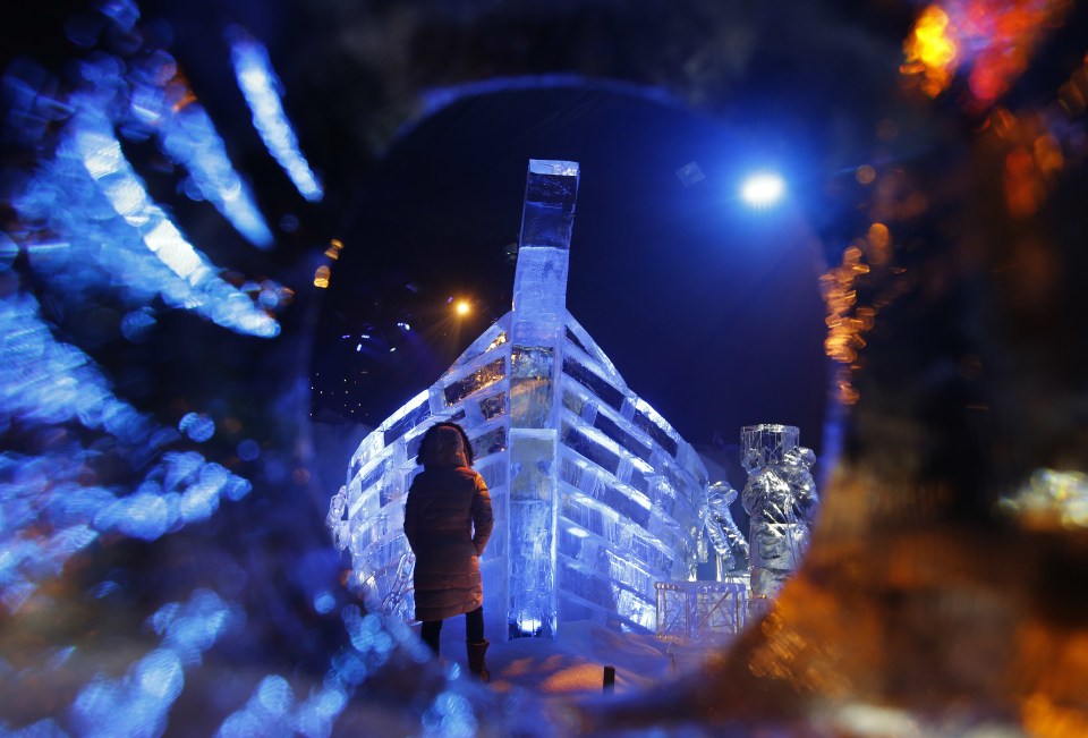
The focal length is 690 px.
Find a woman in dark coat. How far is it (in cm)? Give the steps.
Pixel: (448, 539)
Opposite edges: (441, 423), (473, 672)
Size in pixels = √((473 - 441)² + (672 - 423)²) = 251 px
Actual size ≈ 161.8 cm
Distance = focal length × actual size / size in pixels = 690 × 161.8 / 251 = 444.8 cm
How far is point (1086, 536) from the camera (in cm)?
157.2
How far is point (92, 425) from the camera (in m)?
2.067
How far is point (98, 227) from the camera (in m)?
2.077
